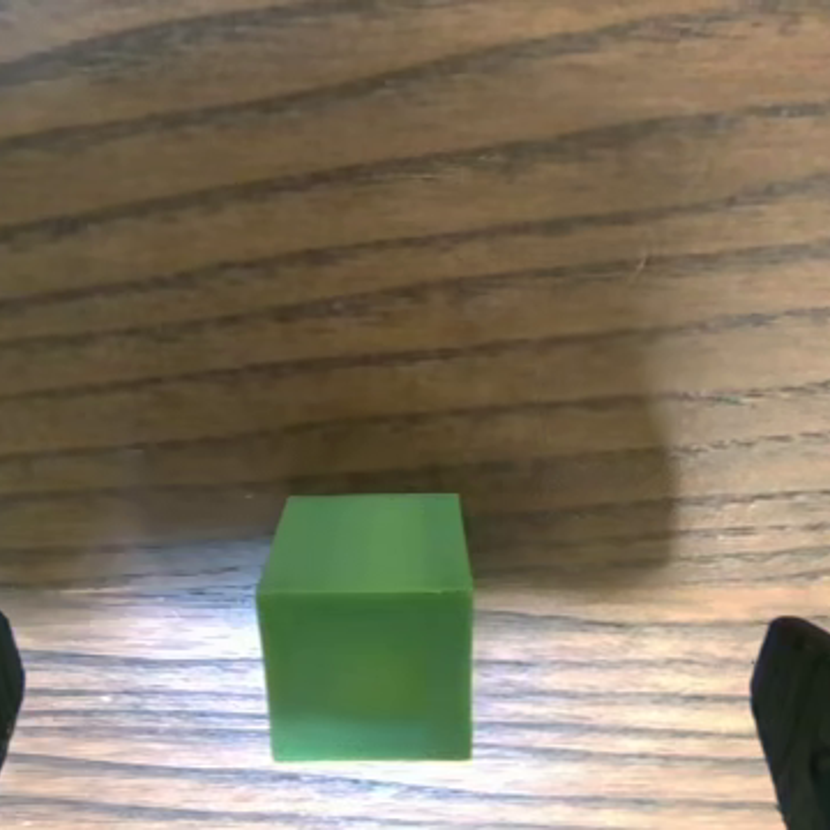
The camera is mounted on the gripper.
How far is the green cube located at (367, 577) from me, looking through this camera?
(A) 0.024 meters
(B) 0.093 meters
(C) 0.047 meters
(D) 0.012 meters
B
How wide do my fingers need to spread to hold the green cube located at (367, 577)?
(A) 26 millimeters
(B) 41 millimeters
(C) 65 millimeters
A
